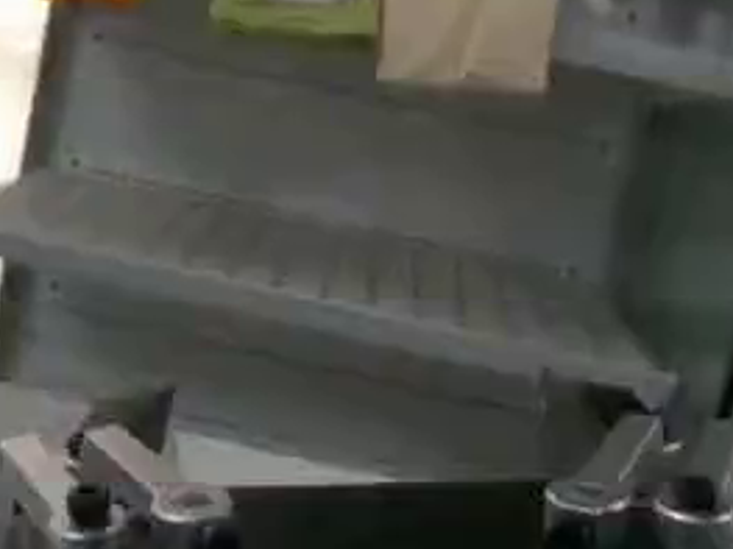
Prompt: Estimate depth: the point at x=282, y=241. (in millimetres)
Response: About 1273 mm from the camera.

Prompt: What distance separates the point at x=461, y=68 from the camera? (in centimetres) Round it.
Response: The point at x=461, y=68 sits about 101 cm away.

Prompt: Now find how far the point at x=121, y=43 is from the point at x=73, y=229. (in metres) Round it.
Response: Roughly 0.39 m.

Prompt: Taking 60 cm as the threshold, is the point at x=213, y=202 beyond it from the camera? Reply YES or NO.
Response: YES.

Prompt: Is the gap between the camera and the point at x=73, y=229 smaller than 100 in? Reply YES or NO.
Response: YES.

